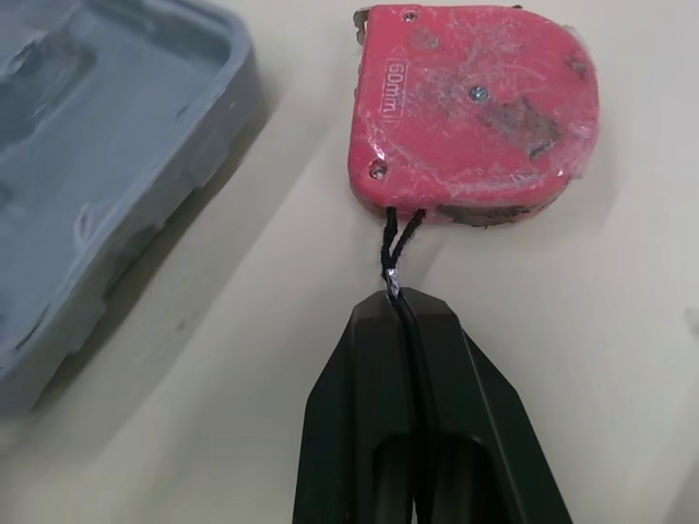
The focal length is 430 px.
**Question:** What's the as-the-crow-flies distance from the tape measure @ 475,109 to point 367,35?
[A] 34 millimetres [B] 71 millimetres
**Answer:** A

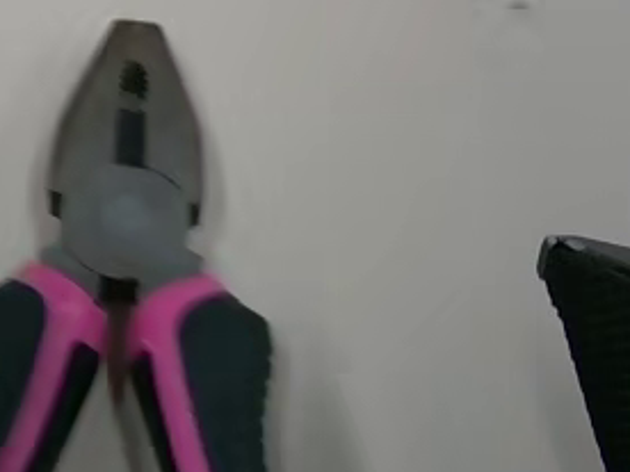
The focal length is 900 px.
**Question:** What's the as-the-crow-flies distance from point 188,297 to the pliers @ 124,331?
[A] 27 millimetres [B] 15 millimetres
**Answer:** B

